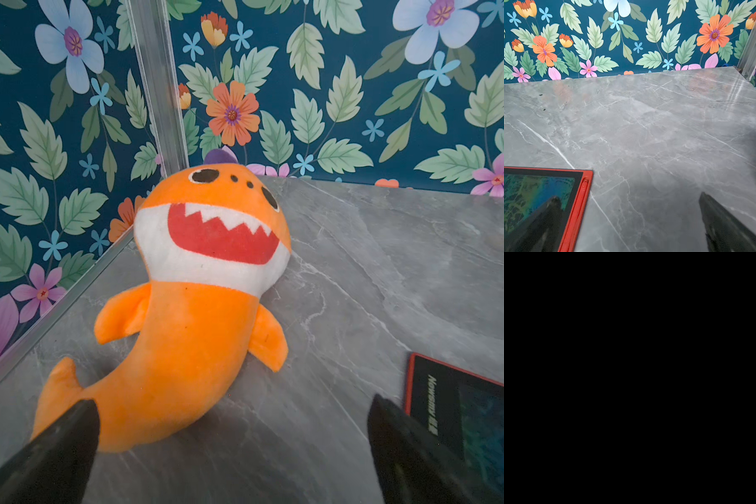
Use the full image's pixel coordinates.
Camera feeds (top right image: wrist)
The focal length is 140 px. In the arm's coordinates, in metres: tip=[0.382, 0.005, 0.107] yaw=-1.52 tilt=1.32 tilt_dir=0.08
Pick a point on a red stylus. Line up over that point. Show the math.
Red stylus: pixel (584, 192)
Where the gripper would land: (631, 243)
Error right in the image ≈ -0.065 m
Error up in the image ≈ 0.055 m
Image right, in the arm's axes = (cos(yaw), sin(yaw)) = (cos(-1.52), sin(-1.52)) = (0.051, -0.999)
Image up, in the arm's axes = (-sin(yaw), cos(yaw)) = (0.999, 0.051)
Move = error right × image right + error up × image up = -0.065 × (0.051, -0.999) + 0.055 × (0.999, 0.051) = (0.052, 0.068) m
Target = tip + move = (0.382, 0.005) + (0.052, 0.068) = (0.434, 0.073) m
Distance to move = √(0.052² + 0.068²) = 0.086 m
Lined up before moving (within 0.02 m)? 0.086 ≥ 0.02, so no
